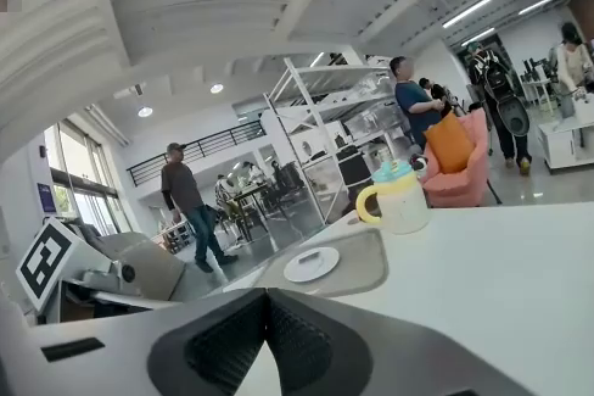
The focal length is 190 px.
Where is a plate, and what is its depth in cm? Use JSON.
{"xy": [307, 267], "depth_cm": 45.6}
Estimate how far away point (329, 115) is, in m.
1.876
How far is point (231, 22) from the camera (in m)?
1.667
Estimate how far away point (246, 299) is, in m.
0.090
